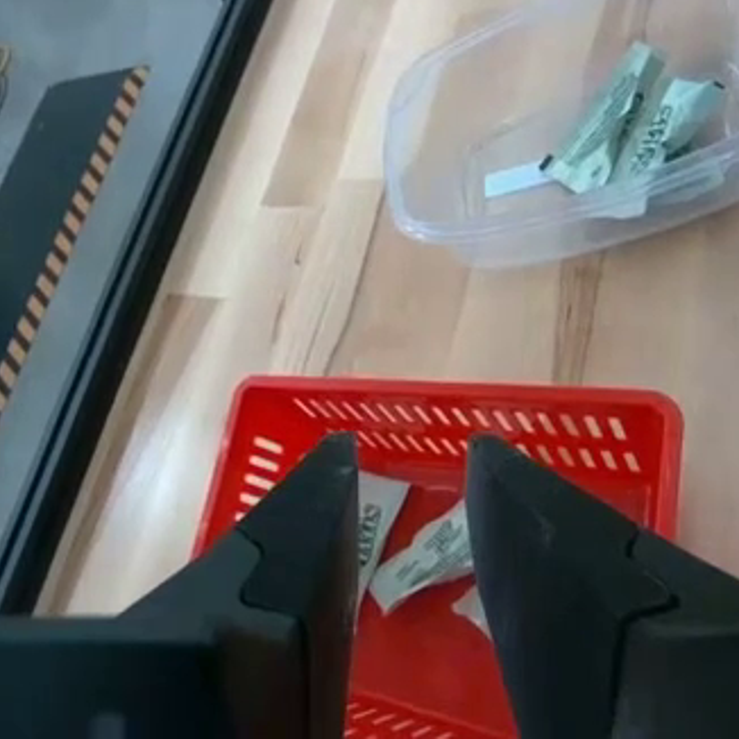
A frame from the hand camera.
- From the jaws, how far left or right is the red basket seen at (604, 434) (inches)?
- 2.6 in right.
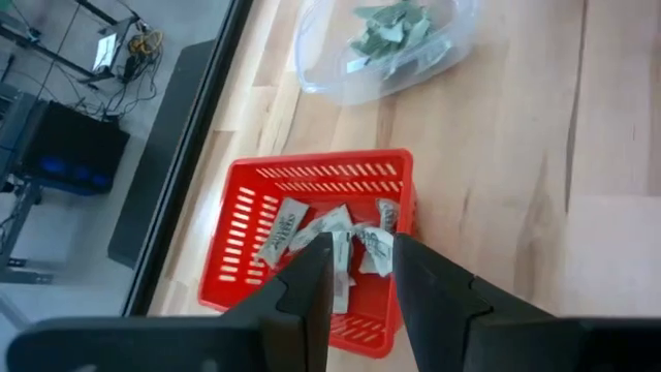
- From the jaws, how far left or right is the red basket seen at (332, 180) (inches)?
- 0.5 in left.
